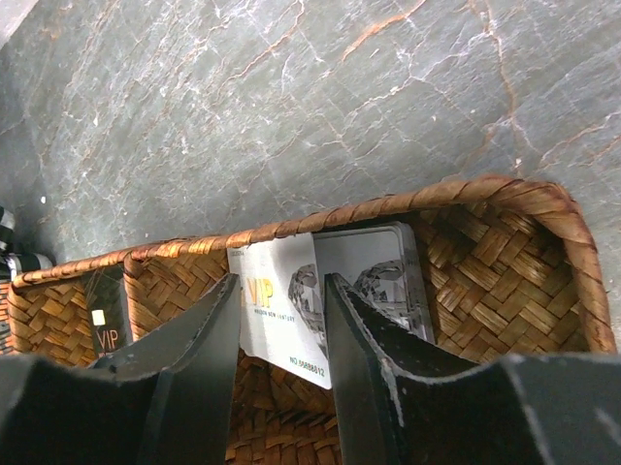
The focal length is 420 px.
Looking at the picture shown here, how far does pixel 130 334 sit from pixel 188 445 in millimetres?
165

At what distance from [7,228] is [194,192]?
164mm

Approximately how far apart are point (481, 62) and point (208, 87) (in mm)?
145

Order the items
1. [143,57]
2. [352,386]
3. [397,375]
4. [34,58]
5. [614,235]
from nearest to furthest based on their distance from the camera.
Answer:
[397,375], [352,386], [614,235], [143,57], [34,58]

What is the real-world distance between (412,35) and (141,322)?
16.3 cm

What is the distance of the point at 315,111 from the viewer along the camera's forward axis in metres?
0.204

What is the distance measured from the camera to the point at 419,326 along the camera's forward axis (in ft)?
0.554

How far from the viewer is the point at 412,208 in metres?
0.104

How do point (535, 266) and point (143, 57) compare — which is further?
point (143, 57)

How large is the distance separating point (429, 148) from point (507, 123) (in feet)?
0.099

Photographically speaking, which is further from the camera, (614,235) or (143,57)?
(143,57)

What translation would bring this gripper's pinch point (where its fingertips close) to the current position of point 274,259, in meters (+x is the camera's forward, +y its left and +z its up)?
(0.028, 0.006, 0.006)

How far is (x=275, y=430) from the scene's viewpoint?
0.646 feet

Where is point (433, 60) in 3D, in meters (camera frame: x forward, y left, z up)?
(0.175, -0.050, 0.071)

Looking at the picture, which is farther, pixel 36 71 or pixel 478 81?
pixel 36 71

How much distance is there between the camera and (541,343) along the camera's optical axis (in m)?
0.159

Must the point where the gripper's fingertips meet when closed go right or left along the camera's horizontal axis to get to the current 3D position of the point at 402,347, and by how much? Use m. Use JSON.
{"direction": "right", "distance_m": 0.028}

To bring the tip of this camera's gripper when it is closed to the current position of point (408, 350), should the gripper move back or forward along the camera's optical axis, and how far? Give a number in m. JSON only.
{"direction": "back", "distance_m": 0.068}

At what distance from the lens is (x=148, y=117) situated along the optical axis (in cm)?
26.5

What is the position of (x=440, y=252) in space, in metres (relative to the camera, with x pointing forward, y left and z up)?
(0.175, -0.053, -0.008)

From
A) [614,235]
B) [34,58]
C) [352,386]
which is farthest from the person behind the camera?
[34,58]

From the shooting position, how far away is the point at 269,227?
12.6 centimetres

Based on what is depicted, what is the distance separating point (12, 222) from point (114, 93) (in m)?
0.127

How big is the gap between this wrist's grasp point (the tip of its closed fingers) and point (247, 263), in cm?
4.6

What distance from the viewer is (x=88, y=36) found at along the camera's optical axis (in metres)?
0.292

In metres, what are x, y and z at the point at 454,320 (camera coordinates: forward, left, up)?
(0.174, -0.058, -0.036)

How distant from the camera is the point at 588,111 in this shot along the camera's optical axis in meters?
0.150
